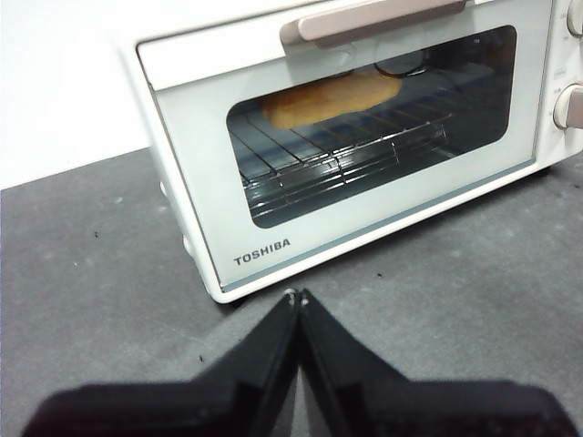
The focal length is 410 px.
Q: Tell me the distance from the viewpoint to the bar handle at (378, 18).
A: 21.4 cm
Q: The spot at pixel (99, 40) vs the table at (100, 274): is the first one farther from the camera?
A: yes
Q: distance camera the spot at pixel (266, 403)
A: 7.5 cm
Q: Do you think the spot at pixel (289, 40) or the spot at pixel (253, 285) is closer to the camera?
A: the spot at pixel (289, 40)
